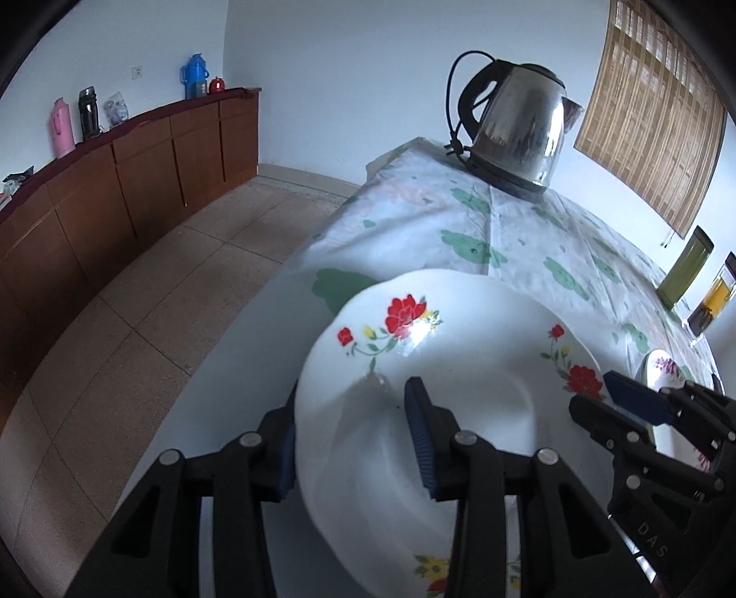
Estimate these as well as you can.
Using depth, how far is pixel (372, 463) from pixel (201, 276)? Give it in centimetres. Roughly is fine.
Answer:
approximately 141cm
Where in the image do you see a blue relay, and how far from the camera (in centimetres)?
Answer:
not in the image
Estimate depth: pixel (390, 529). Give it in centimetres. Roughly is fine.
Answer:
approximately 9cm
